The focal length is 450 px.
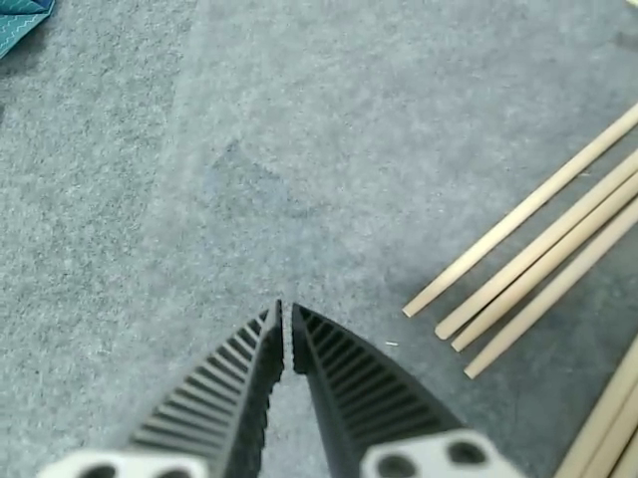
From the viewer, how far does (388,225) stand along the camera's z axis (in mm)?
192

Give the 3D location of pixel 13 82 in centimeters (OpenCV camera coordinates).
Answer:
(-22.4, -11.6, 33.1)

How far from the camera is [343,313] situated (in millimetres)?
186

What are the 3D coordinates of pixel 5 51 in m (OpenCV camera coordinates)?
(-0.214, -0.129, 0.307)

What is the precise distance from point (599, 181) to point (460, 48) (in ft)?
0.287

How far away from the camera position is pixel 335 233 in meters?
0.199

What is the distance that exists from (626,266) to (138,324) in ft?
0.681

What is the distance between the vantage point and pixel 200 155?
24.2 centimetres

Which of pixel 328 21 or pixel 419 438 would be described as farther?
pixel 328 21

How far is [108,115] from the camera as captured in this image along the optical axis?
280mm

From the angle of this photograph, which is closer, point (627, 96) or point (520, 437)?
point (520, 437)

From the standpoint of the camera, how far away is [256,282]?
0.672 ft

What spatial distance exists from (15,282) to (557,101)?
0.963 ft

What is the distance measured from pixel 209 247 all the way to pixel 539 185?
148 mm

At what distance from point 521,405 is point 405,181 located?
97 millimetres

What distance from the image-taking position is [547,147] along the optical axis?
0.589ft

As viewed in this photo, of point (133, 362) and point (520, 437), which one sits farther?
point (133, 362)

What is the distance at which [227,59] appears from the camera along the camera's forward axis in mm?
259

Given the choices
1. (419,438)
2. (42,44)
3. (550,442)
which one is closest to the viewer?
(419,438)

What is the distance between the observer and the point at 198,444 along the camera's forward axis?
79 millimetres

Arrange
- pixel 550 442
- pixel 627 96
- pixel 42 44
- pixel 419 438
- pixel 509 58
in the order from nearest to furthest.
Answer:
1. pixel 419 438
2. pixel 550 442
3. pixel 627 96
4. pixel 509 58
5. pixel 42 44

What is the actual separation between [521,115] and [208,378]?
16.3 centimetres

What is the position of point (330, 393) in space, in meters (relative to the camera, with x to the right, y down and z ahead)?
(0.003, 0.032, 0.095)
